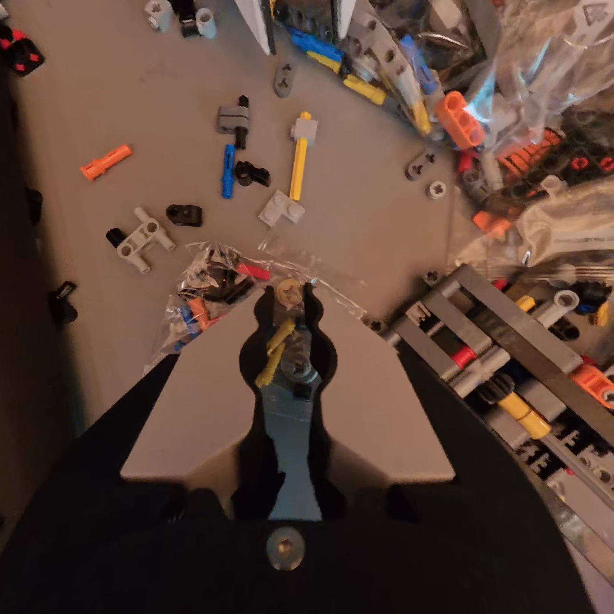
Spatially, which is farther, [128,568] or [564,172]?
[564,172]

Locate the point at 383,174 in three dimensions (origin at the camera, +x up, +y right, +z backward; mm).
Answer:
(62, 35, -161)

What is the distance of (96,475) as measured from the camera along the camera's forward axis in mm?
59

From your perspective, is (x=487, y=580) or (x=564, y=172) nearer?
(x=487, y=580)

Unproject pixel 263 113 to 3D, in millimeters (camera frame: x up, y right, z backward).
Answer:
(92, -22, -161)

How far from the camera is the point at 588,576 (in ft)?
0.389

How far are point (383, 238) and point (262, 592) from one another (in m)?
0.142

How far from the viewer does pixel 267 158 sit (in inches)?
6.28

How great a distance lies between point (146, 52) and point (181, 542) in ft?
0.670

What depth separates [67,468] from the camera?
0.060 metres

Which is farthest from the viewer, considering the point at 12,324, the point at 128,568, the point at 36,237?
the point at 36,237

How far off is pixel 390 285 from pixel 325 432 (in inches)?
3.95

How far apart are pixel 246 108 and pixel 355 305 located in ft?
0.341

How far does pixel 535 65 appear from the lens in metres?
0.146

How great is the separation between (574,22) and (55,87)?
230 mm

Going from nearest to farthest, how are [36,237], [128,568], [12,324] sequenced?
[128,568], [12,324], [36,237]

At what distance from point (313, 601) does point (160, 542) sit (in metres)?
0.024

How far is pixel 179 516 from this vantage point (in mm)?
58

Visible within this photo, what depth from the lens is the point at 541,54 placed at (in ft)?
0.475

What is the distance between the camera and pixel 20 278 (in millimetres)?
135

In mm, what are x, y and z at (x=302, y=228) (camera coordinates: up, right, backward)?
(37, -3, -158)

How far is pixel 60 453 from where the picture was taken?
132mm
